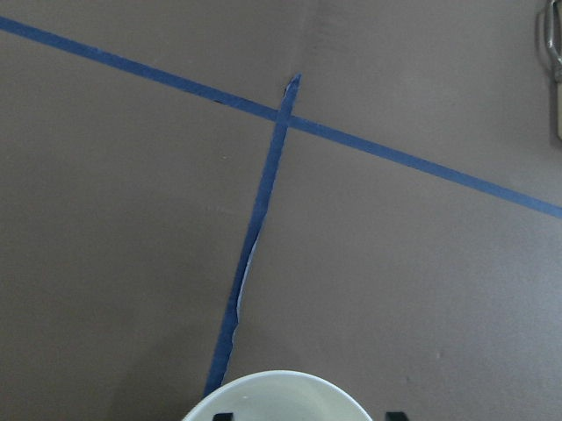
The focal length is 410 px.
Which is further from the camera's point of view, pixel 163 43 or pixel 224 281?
pixel 163 43

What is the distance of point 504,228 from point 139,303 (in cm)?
27.1

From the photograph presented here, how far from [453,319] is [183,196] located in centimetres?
20.3

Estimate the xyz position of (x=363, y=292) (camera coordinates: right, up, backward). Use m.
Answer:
(0.056, -0.054, -0.276)

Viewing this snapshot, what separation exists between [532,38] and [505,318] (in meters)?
0.267

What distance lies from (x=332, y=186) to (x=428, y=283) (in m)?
0.097

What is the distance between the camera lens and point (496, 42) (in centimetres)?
37.0

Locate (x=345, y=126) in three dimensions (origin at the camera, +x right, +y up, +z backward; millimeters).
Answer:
(48, 65, -308)

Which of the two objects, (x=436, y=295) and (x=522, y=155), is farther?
(x=522, y=155)

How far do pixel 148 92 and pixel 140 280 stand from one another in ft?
0.420

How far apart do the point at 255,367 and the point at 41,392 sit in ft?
0.381

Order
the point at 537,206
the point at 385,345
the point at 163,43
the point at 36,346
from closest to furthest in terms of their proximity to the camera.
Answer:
the point at 36,346 → the point at 385,345 → the point at 163,43 → the point at 537,206

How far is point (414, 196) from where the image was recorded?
0.306 m

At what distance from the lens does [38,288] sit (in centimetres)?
23.1

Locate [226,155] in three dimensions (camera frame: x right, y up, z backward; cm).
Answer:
(-3.7, 3.9, -28.0)

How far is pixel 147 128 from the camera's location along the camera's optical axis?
0.272 m

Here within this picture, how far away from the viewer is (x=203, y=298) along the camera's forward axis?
251mm

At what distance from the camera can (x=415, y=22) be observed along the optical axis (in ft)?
1.164

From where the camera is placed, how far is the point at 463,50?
35.8cm

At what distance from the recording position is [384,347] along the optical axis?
269mm

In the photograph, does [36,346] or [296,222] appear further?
[296,222]

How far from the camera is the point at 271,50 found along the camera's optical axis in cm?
31.2

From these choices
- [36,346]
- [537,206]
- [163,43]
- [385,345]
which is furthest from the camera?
[537,206]
